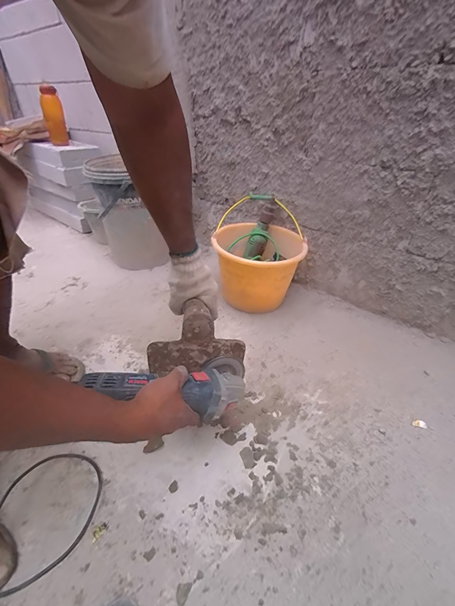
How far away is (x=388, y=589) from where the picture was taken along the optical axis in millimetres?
422

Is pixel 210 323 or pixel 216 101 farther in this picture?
pixel 216 101

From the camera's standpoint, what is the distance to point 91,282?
43.28 inches

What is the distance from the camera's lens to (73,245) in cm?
136.1

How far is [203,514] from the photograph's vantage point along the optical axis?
503 millimetres

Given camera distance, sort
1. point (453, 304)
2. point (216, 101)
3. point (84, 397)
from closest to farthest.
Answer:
point (84, 397) < point (453, 304) < point (216, 101)

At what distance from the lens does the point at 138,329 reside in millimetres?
870

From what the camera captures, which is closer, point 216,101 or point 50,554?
point 50,554

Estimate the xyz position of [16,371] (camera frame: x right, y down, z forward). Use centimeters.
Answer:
(-22.4, 7.3, 31.6)

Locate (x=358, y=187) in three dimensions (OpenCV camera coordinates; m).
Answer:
(0.347, -0.304, 0.784)

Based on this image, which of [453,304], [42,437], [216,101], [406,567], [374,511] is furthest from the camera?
[216,101]

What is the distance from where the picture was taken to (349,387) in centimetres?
69.7

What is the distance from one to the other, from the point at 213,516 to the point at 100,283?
0.85m

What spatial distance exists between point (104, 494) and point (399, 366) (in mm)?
710

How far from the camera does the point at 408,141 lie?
0.67m

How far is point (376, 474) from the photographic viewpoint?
54.2 cm

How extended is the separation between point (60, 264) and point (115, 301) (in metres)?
0.43

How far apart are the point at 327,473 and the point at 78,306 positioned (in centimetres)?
85.5

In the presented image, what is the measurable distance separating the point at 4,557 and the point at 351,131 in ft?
3.51

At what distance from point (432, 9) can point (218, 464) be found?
37.69 inches

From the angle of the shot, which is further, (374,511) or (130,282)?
(130,282)

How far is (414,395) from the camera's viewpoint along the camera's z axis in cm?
67.1

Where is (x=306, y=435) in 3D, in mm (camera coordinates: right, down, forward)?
(162, 270, 607)
